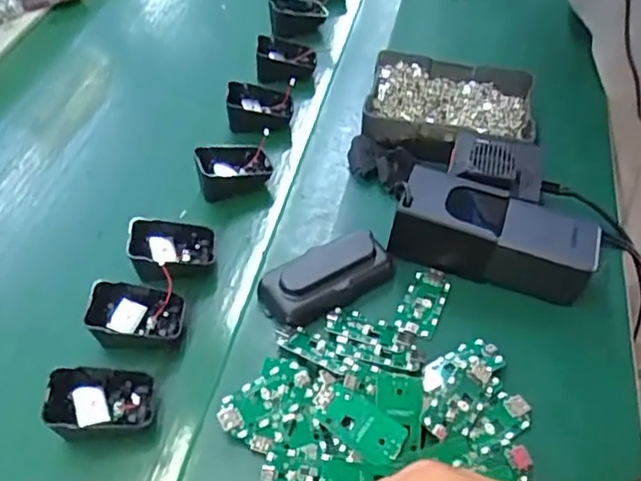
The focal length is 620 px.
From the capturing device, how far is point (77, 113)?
2.283 feet

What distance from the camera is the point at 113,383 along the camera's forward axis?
43.6 cm

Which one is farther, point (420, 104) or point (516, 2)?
point (516, 2)

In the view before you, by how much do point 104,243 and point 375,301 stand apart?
0.795 ft

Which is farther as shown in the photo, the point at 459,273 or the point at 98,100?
the point at 98,100

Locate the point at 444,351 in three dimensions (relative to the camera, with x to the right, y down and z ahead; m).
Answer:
(0.094, 0.084, 0.469)

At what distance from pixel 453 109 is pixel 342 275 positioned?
0.805 ft

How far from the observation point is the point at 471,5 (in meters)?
0.867

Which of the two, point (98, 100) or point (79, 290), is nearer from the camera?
point (79, 290)

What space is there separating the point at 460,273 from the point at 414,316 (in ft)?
0.198

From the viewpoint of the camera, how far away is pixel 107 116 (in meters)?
0.673

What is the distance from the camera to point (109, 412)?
1.396 feet

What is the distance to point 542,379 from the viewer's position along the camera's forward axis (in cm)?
45.1

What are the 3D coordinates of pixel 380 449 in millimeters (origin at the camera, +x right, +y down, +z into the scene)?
(39, 136, 404)

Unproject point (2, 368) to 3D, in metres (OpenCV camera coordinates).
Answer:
(-0.249, 0.100, 0.487)

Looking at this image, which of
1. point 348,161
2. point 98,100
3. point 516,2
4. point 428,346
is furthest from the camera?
point 516,2

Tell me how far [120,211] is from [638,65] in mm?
541

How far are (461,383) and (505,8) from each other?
640 millimetres

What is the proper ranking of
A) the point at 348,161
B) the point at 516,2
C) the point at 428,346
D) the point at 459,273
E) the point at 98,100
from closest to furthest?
the point at 428,346, the point at 459,273, the point at 348,161, the point at 98,100, the point at 516,2

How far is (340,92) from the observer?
67.2 centimetres

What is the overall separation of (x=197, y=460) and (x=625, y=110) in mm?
627

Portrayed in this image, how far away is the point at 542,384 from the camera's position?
448 millimetres

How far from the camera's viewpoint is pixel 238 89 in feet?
2.108
